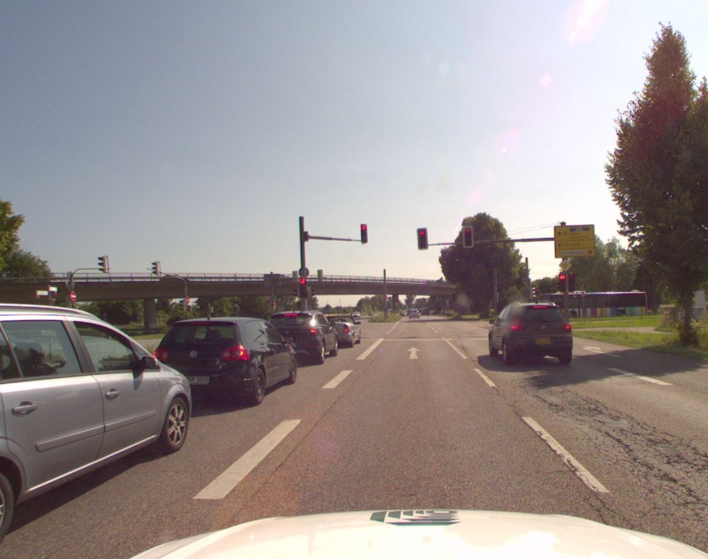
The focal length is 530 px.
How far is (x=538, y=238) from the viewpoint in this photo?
32.8 metres

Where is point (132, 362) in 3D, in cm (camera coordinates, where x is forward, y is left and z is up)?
(521, 203, -78)

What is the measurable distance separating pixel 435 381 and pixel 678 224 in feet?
45.9

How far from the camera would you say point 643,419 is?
6491 millimetres

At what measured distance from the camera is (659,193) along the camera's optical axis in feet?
58.3

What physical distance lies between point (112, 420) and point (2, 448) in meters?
1.27

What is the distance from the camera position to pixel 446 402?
8.43 m

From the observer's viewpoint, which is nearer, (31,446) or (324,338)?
(31,446)

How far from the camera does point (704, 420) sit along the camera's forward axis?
6.42 metres

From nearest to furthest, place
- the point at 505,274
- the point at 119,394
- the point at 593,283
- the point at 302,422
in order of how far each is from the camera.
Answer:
the point at 119,394 → the point at 302,422 → the point at 593,283 → the point at 505,274

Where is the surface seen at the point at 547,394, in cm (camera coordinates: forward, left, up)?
(898, -344, -199)

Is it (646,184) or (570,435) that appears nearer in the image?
(570,435)

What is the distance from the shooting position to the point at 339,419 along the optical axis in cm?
742

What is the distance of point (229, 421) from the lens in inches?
304

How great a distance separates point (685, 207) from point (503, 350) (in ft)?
28.6

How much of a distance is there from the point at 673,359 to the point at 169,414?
13888 mm

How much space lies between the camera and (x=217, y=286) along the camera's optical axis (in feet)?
261

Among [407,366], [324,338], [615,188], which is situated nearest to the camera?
[407,366]

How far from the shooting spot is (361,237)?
32807mm

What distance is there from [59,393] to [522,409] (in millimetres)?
5916

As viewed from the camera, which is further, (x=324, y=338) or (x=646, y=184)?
(x=646, y=184)

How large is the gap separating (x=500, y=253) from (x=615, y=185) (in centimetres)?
5123

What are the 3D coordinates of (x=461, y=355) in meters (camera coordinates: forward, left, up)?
(16.83, -3.56, -2.44)
